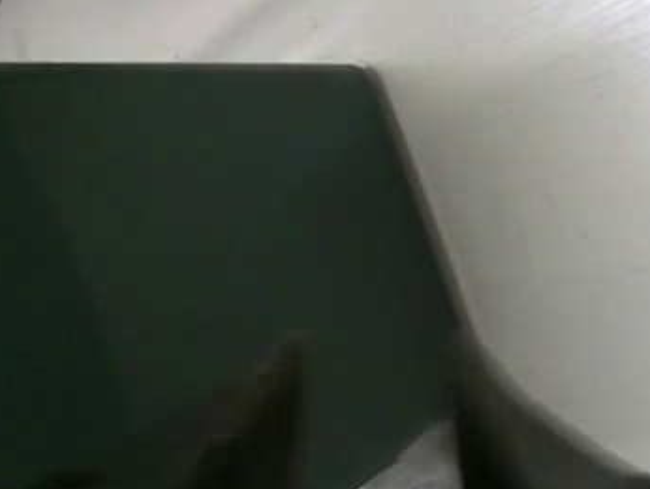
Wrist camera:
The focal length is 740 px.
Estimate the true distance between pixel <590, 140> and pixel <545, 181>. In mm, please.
About 33 mm

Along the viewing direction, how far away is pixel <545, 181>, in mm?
About 370 mm

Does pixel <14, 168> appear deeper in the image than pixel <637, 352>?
No

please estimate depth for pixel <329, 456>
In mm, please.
About 332 mm

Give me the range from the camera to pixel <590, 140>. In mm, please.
About 346 mm

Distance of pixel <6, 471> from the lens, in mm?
About 239 mm

